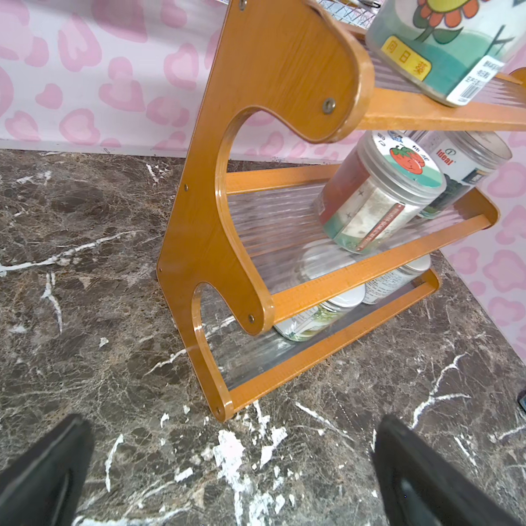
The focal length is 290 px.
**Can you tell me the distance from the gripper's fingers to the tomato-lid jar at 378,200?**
230 mm

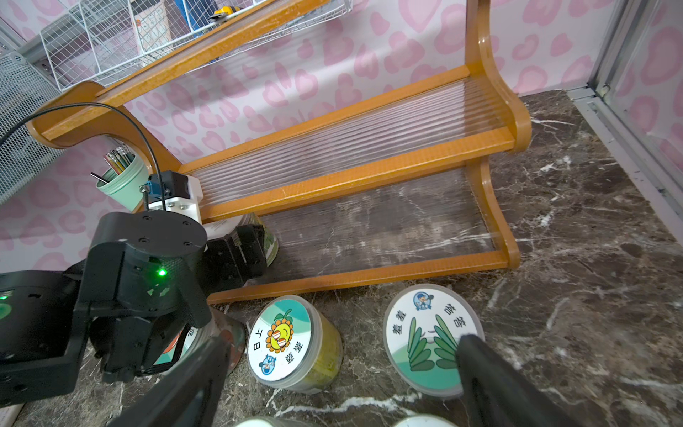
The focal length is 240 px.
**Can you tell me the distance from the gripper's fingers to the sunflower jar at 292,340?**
179 mm

